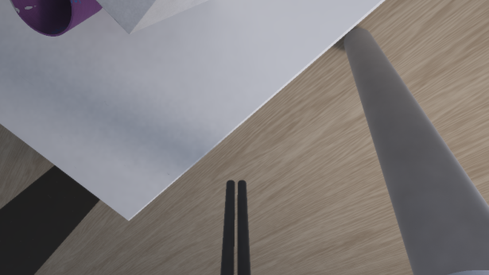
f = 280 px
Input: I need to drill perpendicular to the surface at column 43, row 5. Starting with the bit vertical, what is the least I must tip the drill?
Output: 80 deg.
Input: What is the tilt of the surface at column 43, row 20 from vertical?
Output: 10 deg.
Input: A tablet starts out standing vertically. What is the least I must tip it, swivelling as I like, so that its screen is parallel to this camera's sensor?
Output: 54 deg.
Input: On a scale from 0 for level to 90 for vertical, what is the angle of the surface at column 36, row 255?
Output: 90 deg.
